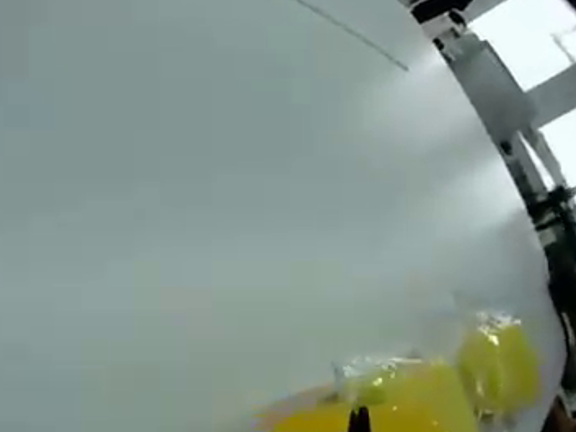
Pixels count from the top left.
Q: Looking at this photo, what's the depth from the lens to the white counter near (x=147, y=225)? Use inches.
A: 5
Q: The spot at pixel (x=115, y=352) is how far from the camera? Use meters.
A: 0.11
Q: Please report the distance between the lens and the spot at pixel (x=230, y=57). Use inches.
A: 9
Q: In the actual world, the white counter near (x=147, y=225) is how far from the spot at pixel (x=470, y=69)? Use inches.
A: 62
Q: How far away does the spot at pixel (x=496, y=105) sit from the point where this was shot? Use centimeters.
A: 129
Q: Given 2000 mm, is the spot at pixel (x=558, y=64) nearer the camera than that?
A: No
